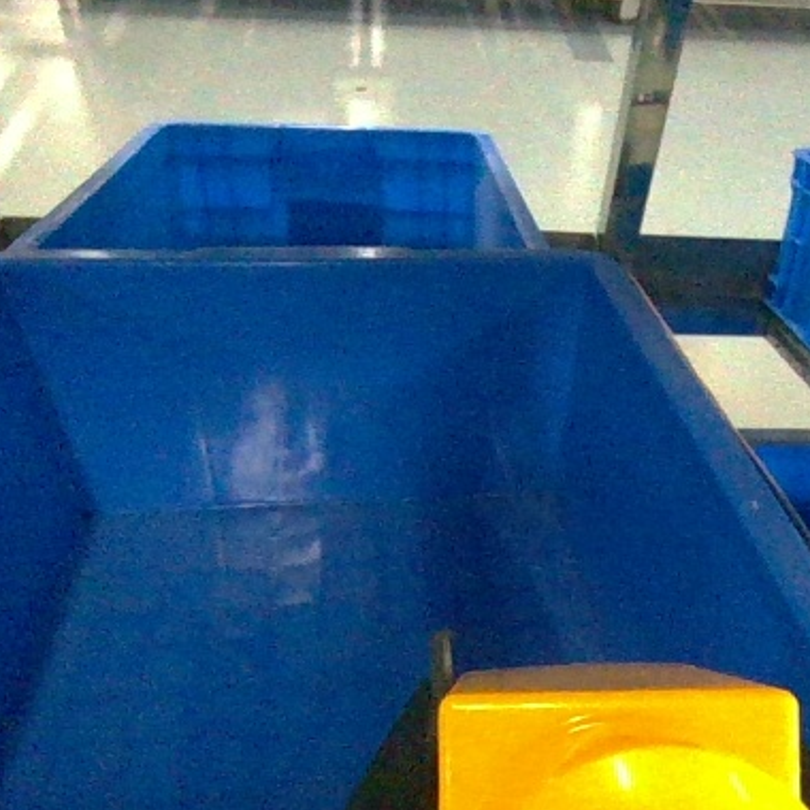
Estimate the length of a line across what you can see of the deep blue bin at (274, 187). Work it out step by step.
Physical size ~ 34.5 cm
Opposite edges: (79, 187), (516, 187)
Size in the image = 516 - 79 = 437 px
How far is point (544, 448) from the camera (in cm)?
57.5
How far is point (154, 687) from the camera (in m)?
0.458
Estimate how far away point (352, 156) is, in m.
0.869
